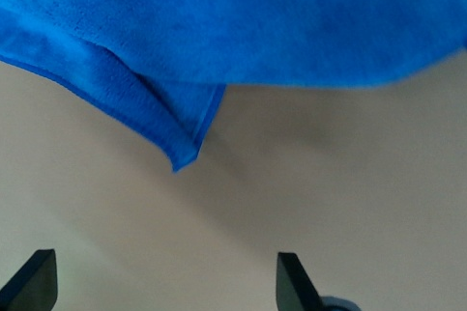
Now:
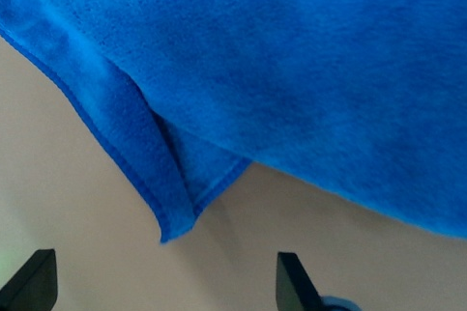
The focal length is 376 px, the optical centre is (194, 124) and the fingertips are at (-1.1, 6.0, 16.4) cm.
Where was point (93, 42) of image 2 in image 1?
[69, 31]
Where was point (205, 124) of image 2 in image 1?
[178, 67]
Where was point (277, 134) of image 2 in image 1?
[234, 54]
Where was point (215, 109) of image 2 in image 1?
[181, 52]
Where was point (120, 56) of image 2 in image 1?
[94, 33]
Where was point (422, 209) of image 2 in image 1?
[356, 71]
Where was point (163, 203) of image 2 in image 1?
[165, 138]
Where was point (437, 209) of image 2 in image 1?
[366, 66]
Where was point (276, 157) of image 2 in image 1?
[240, 74]
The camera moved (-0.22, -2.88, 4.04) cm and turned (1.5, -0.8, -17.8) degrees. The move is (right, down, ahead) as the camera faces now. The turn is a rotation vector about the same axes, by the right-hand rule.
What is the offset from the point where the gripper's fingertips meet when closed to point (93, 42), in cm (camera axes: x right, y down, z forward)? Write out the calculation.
In image 1: (69, 31)
Lens distortion: small
Corrected for the turn = (69, 31) rotated by (-1.5, 0.8, 17.8) degrees = (108, 9)
Parallax in y = 9 - 42 = -33 px
Pixels from centre = 9 - 124 = -115 px
Depth = (focal length * move down - pixels from centre * move ahead) / parallax = (376 * (-2.88) - (-115) * 4.04) / (-33) = (-1082.88 - (-464.6)) / (-33) = -618.28 / (-33) = 18.7 cm
Right of the camera = (x - centre x) * depth / focal length = (93 - 194) * 18.7 / 376 = -5.0 cm
Down from the camera = (y - centre y) * depth / focal length = (42 - 124) * 18.7 / 376 = -4.1 cm
From the fingertips = (right, down, depth) - fingertips = (-5.0, -4.1, 18.7) - (-1.1, 6.0, 16.4) = (-3.9, -10.1, 2.3) cm
Would the fingertips close on that exact spot? no
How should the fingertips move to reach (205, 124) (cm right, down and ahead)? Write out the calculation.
In image 1: (178, 67)
Lens distortion: small
Corrected for the turn = (178, 67) rotated by (-1.5, 0.8, 17.8) degrees = (200, 76)
Parallax in y = 76 - 124 = -48 px
Pixels from centre = 76 - 124 = -48 px
Depth = (focal length * move down - pixels from centre * move ahead) / parallax = (376 * (-2.88) - (-48) * 4.04) / (-48) = (-1082.88 - (-193.92)) / (-48) = -888.96 / (-48) = 18.5 cm
Right of the camera = (x - centre x) * depth / focal length = (205 - 194) * 18.5 / 376 = 0.5 cm
Down from the camera = (y - centre y) * depth / focal length = (124 - 124) * 18.5 / 376 = 0.0 cm
From the fingertips = (right, down, depth) - fingertips = (0.5, 0.0, 18.5) - (-1.1, 6.0, 16.4) = (1.6, -6.0, 2.1) cm
Would the fingertips close on that exact spot? no
